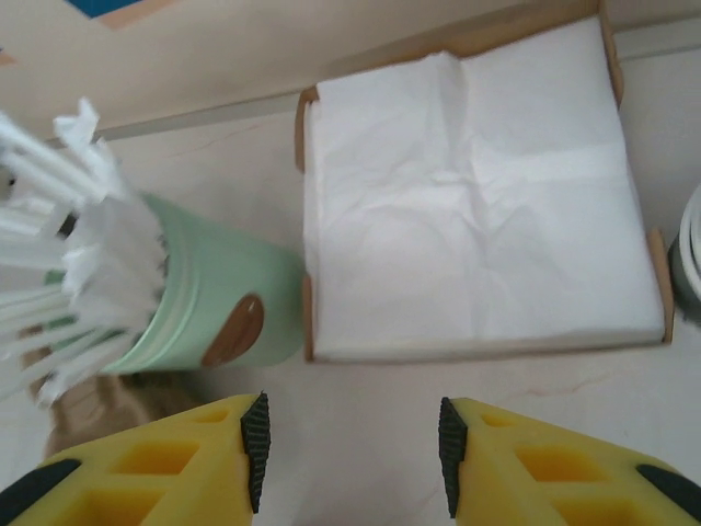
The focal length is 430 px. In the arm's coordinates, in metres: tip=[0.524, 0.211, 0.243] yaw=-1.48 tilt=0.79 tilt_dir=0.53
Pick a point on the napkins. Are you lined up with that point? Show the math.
Napkins: pixel (471, 186)
Spot straight below the gripper: (482, 383)
Error right in the picture ≈ 0.006 m (as if seen from straight overhead; perspective puts the point's pixel left of the landing spot)
Error up in the picture ≈ 0.124 m
Picture right, in the arm's axes = (cos(yaw), sin(yaw)) = (cos(-1.48), sin(-1.48)) = (0.091, -0.996)
Picture up, in the arm's axes = (-sin(yaw), cos(yaw)) = (0.996, 0.091)
Move = error right · picture right + error up · picture up = 0.006 · (0.091, -0.996) + 0.124 · (0.996, 0.091) = (0.124, 0.005) m
Goal = tip + move = (0.524, 0.211) + (0.124, 0.005) = (0.648, 0.216) m
Distance to move = √(0.124² + 0.005²) = 0.124 m
Lined up (within 0.02 m)? 0.124 ≥ 0.02, so no
